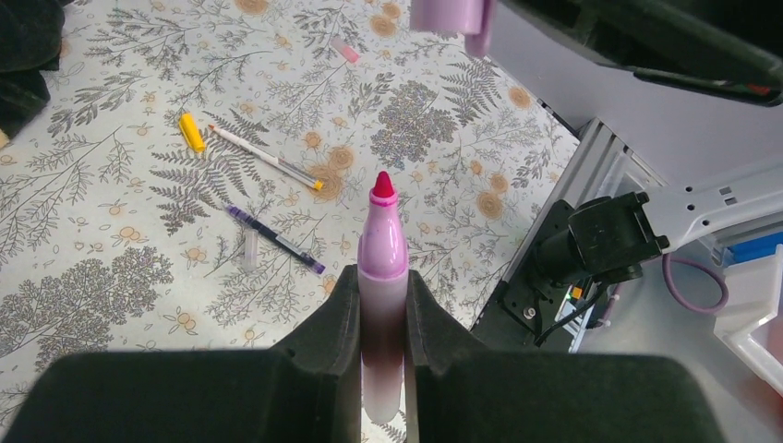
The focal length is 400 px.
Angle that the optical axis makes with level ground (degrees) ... 59
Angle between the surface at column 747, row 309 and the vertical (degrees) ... 3
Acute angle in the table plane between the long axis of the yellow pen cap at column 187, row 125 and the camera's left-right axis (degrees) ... 58
